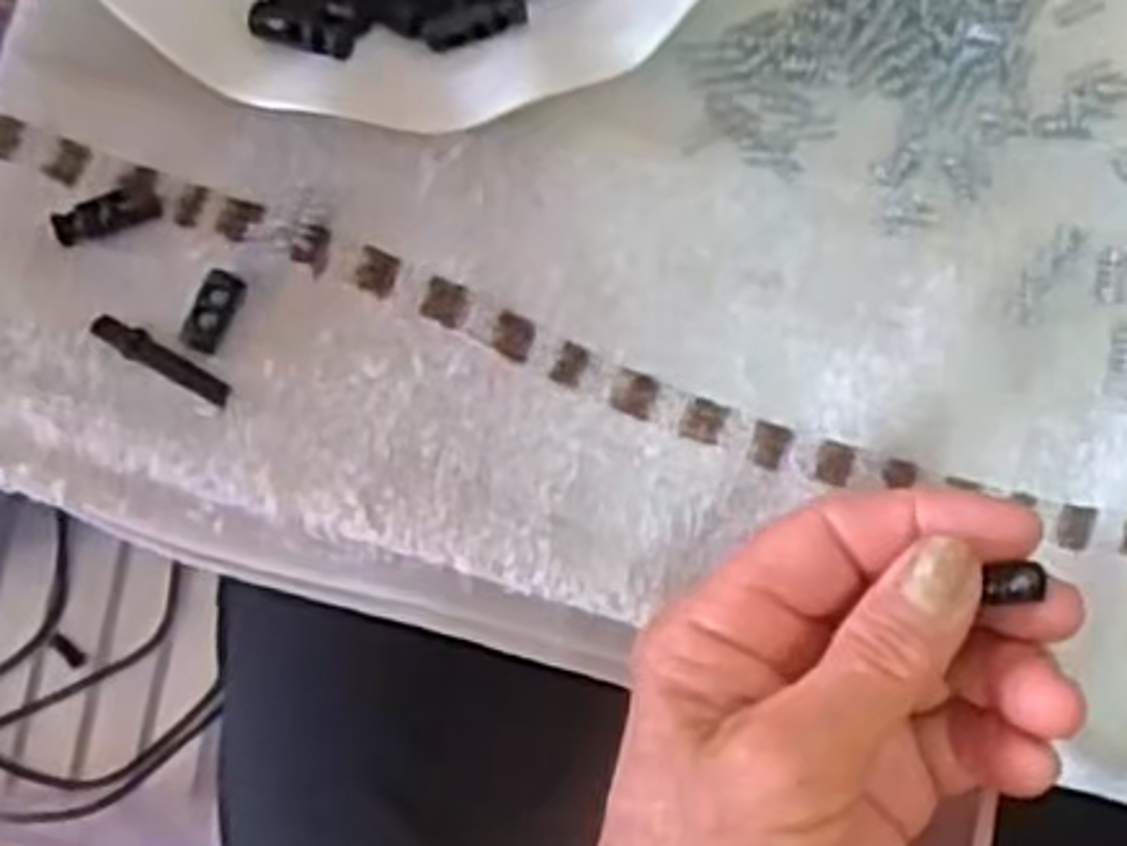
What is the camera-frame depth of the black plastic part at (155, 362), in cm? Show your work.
Edges: (92, 322), (231, 395)
Physical size parallel to the image plane ≈ 3.8 cm
Apparent size = √((231 - 92)² + (395 - 322)²) = 157 px
Focal length ≈ 1550 px
Depth = focal length · physical size / apparent size = 1550 · 3.8 / 157 = 37.5 cm
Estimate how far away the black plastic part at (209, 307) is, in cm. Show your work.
Edges: (233, 271), (193, 351)
Physical size parallel to the image plane ≈ 2.2 cm
Apparent size = √((233 - 193)² + (351 - 271)²) = 89 px
Depth = focal length · physical size / apparent size = 1550 · 2.2 / 89 = 38.3 cm
